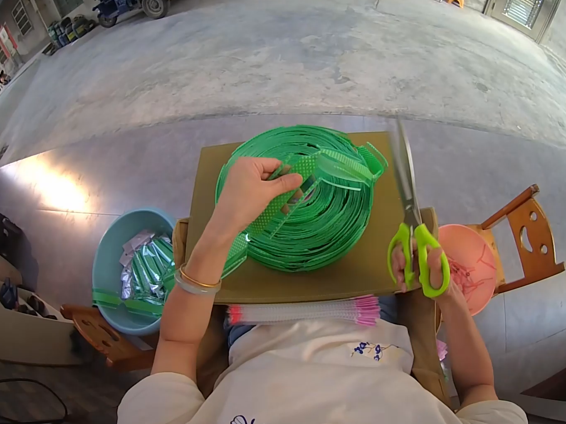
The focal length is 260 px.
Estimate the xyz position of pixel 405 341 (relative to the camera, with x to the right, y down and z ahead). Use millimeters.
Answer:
(206, 228, 366)

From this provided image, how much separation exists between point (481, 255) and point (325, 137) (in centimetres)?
53.3

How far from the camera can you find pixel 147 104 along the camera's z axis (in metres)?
1.495

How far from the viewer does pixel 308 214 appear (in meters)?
0.412

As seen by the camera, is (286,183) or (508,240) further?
(508,240)

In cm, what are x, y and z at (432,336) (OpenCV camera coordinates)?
(25.7, 22.4, 35.6)

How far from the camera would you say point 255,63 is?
1.498 metres

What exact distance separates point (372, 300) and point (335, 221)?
0.146 m

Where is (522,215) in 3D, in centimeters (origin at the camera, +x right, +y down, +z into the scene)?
(61.9, 1.3, 44.7)

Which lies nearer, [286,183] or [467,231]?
[286,183]

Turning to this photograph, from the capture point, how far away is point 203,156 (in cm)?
56.4

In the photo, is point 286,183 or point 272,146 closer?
point 286,183

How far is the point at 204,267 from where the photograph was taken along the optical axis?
28.1 centimetres

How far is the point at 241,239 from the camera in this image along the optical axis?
14.03 inches

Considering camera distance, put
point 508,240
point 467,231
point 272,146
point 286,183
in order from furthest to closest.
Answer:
1. point 508,240
2. point 467,231
3. point 272,146
4. point 286,183

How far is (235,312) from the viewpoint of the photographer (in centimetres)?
38.8

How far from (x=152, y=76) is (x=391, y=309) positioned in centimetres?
219.0

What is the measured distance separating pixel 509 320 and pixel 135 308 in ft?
4.375

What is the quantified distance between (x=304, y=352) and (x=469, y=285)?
0.546 m

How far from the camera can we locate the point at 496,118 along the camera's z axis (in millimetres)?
1134

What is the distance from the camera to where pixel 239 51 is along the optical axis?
158.4 centimetres

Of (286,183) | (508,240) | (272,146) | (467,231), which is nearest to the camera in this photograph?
(286,183)

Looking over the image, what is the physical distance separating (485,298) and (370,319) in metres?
0.380
